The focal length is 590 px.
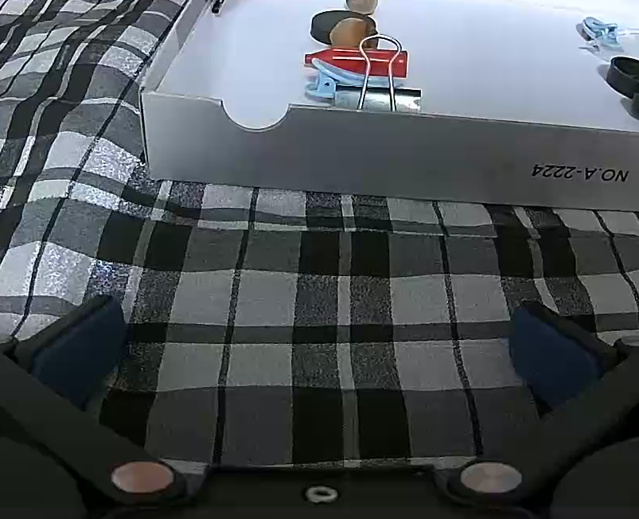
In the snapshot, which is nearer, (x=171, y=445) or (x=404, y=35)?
(x=171, y=445)

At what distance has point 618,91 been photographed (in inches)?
10.54

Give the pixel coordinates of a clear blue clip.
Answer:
[599, 31]

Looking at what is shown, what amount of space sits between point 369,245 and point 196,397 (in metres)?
0.07

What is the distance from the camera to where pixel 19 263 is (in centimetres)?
16.1

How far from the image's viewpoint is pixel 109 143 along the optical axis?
0.20 m

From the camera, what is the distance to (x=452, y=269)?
0.578ft

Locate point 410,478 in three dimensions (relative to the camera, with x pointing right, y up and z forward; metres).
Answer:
(0.010, -0.026, 0.065)

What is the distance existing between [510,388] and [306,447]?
0.180 feet

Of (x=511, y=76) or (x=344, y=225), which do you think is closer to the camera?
(x=344, y=225)

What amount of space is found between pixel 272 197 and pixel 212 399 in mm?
78

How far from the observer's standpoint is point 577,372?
0.11 m

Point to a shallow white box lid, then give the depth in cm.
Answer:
[484, 170], 18.7 cm

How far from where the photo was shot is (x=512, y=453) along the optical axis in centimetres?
6.8

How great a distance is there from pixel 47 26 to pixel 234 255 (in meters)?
0.19

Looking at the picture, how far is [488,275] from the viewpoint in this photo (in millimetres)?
175

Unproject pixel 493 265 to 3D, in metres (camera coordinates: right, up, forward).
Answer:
(0.053, -0.003, 0.178)

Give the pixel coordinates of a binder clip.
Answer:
(378,95)

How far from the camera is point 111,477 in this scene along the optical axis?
0.206 ft

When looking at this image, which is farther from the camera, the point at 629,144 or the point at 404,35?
the point at 404,35
